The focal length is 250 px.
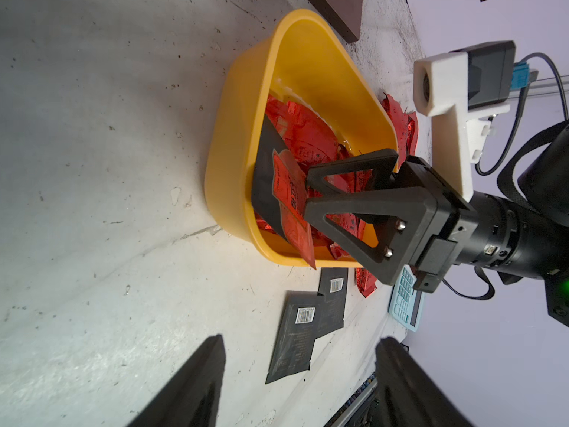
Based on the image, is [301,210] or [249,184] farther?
[301,210]

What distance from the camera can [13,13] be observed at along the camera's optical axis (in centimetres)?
11.8

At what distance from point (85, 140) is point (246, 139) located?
0.274 feet

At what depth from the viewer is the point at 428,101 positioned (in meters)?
0.15

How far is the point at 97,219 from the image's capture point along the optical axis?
0.15 meters

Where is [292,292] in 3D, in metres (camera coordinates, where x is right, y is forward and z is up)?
(0.011, 0.290, -0.085)

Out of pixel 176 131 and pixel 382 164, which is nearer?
pixel 176 131

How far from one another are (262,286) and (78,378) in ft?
0.45

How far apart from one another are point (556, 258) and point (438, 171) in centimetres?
11.0

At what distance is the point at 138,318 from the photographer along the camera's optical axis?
170 millimetres

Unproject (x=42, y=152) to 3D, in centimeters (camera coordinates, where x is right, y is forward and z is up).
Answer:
(-11.5, 12.9, 2.8)

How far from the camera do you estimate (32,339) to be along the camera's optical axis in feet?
0.44

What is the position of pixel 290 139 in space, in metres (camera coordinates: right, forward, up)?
(0.007, 0.238, 0.066)

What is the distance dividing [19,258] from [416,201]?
206 mm

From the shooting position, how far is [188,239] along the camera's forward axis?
0.19 meters

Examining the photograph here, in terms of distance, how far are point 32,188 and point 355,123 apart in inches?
10.92

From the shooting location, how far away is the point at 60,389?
0.475ft

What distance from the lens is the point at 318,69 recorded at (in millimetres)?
215

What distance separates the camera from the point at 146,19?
0.15m

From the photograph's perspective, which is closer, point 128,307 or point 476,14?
point 128,307

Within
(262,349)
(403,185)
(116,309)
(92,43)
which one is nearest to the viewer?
(92,43)

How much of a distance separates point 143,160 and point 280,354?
22.7 centimetres

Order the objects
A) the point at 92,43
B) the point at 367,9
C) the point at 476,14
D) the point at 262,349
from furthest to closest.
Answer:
the point at 476,14
the point at 367,9
the point at 262,349
the point at 92,43
